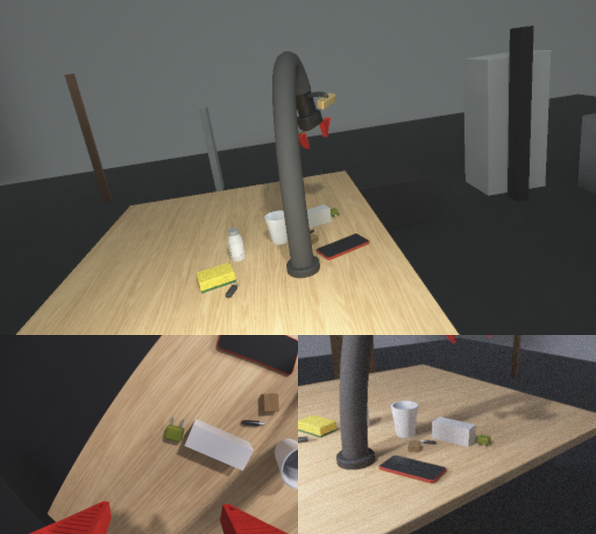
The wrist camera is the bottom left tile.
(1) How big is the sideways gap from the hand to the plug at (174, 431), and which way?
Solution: Right 1.3 centimetres.
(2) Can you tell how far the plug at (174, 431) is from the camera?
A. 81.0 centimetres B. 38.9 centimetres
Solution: B.
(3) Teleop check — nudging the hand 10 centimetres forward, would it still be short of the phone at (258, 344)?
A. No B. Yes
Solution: B.
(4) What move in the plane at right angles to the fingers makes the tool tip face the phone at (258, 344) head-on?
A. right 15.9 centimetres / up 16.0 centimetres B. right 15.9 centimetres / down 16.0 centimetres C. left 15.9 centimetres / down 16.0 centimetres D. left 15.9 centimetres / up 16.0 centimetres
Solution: A.
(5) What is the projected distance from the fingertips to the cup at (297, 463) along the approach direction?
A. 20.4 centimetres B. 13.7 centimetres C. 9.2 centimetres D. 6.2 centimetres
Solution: A.
